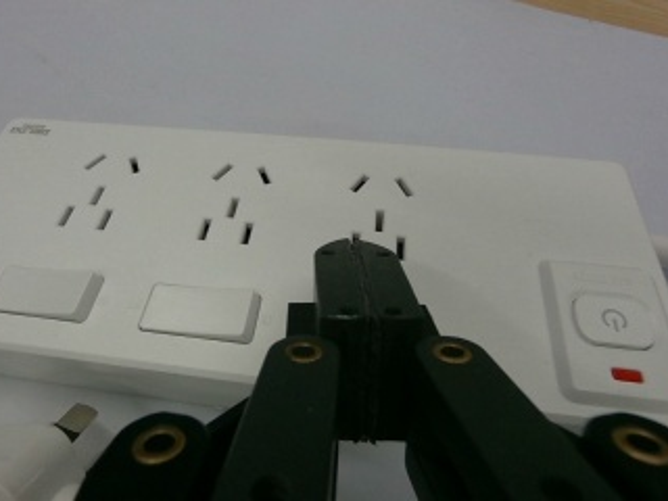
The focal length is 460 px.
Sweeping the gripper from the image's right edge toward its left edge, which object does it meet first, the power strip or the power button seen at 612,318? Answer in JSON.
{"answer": "the power button"}
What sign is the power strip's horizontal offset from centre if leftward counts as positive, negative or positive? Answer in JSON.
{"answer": "positive"}
